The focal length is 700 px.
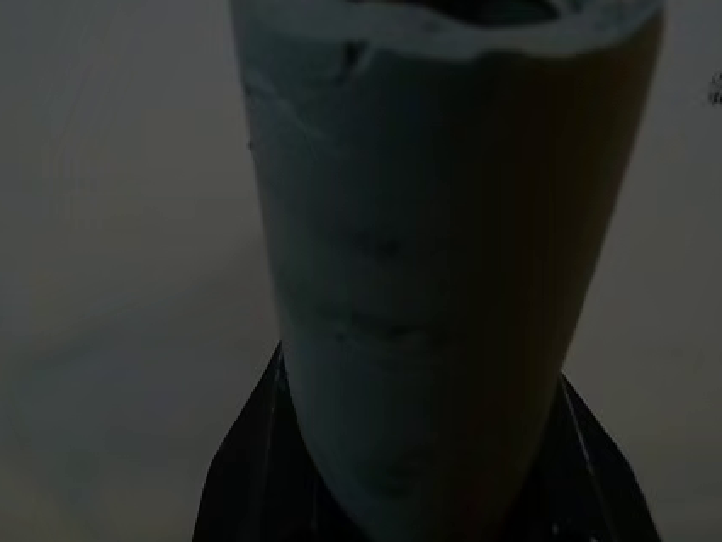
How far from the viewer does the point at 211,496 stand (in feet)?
0.217

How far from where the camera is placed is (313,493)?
6.5 cm

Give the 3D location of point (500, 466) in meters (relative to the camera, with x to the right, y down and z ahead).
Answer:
(0.013, 0.018, 0.063)

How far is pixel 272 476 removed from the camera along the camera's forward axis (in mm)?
65

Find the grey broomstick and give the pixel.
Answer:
[440,279]

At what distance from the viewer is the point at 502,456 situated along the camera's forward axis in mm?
62

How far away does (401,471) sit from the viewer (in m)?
0.061

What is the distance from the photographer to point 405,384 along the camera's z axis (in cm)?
5.5

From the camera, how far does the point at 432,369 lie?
0.055 m

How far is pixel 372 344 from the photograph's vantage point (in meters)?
0.054
